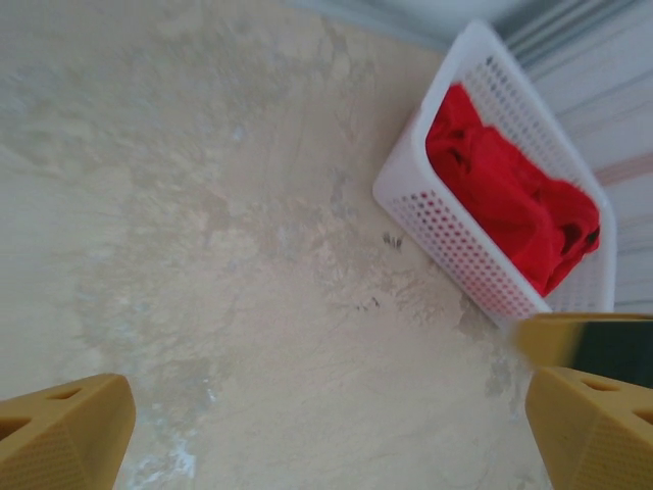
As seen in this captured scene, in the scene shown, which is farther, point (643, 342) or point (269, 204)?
point (269, 204)

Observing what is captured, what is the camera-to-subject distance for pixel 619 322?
0.175 meters

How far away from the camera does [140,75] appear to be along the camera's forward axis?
1.022 feet

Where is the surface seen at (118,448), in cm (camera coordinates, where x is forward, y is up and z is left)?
(9.0, -4.7, 4.6)

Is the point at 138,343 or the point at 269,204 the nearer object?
the point at 138,343

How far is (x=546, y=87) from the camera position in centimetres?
65.1

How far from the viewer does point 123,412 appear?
92 millimetres

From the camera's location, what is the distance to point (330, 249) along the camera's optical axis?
1.255ft

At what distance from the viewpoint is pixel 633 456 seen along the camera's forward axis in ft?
0.208

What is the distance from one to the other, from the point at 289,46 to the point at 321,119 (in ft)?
0.275

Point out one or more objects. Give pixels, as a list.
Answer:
- white mesh basket [434,218]

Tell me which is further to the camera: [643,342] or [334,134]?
[334,134]

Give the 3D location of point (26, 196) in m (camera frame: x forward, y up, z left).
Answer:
(0.249, 0.029, 0.188)

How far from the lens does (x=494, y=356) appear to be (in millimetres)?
496

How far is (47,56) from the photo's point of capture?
0.275m

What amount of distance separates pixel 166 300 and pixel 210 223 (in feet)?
0.229

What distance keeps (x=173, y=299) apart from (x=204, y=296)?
23 mm

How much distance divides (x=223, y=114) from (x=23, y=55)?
14.2cm
